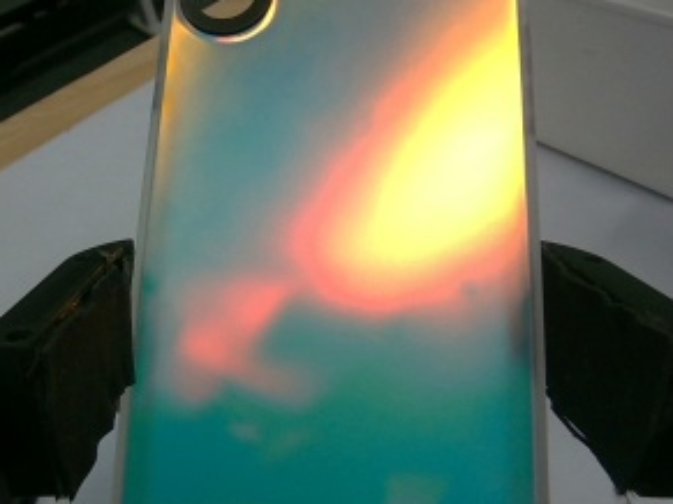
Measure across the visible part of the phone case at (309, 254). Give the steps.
True span ~ 6.7 cm
Opposite edges: (137, 254), (537, 254)
Span in pixels = 537 - 137 = 400 px
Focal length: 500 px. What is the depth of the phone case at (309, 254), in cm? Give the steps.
Distance = focal length * true span / span in pixels = 500 * 6.7 / 400 = 8.4 cm
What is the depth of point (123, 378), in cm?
8.2
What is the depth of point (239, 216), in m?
0.083
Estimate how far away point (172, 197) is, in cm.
8.4
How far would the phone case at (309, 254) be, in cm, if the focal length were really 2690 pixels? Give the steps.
Distance = focal length * true span / span in pixels = 2690 * 6.7 / 400 = 45.1 cm
